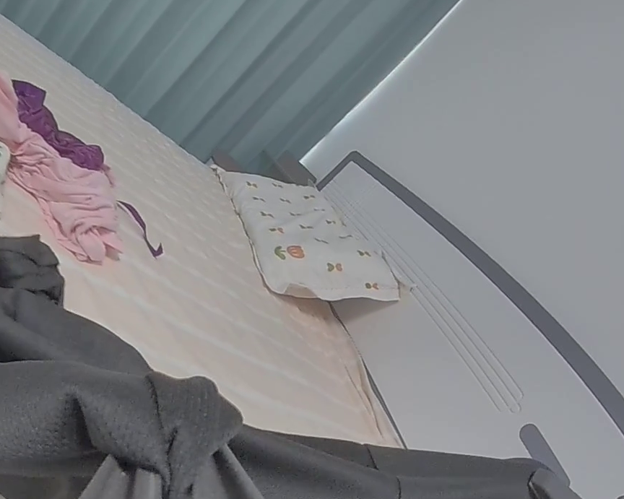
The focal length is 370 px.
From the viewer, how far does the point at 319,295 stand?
970 millimetres

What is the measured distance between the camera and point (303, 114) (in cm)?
178.5

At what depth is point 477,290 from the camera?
3.178 ft

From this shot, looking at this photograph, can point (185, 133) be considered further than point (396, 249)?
Yes

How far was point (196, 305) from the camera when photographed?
1.868 ft

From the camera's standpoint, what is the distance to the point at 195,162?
4.107ft

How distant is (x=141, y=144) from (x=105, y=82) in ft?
2.267

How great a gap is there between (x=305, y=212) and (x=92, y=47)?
109.6cm

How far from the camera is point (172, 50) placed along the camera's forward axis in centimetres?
137.8

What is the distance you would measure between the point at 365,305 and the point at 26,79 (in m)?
1.080

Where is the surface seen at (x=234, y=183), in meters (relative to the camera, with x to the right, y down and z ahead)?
(-0.263, -0.233, 1.284)

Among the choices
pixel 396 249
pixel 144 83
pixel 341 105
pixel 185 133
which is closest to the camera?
pixel 396 249

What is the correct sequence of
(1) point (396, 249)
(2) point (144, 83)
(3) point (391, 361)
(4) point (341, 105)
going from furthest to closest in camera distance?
(4) point (341, 105) → (2) point (144, 83) → (1) point (396, 249) → (3) point (391, 361)

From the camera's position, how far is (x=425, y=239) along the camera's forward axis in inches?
45.24

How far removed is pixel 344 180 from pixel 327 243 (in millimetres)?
508

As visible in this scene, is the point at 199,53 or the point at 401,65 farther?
the point at 401,65

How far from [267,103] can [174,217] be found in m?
1.123

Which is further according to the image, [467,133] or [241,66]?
[241,66]

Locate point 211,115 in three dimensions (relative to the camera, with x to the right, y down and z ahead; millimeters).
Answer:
(-430, -615, 1606)

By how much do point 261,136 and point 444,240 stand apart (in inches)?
40.66

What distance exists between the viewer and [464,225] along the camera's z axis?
111.2 cm

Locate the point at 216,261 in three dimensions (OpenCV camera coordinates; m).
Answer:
(-0.194, 0.024, 0.760)

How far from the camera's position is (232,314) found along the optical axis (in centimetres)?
65.0
